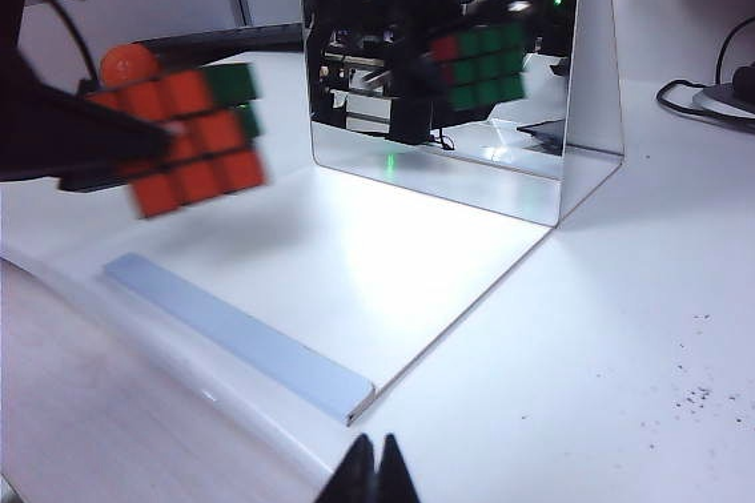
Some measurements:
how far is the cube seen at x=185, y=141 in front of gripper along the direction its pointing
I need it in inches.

7.3 in

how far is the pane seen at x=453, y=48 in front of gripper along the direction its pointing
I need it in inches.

10.2 in

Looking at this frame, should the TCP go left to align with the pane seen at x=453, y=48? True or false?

false

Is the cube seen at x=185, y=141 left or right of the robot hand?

left

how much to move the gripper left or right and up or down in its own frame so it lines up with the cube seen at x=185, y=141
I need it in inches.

left: 4.2 in / down: 1.5 in

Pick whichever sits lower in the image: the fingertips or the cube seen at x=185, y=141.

the fingertips

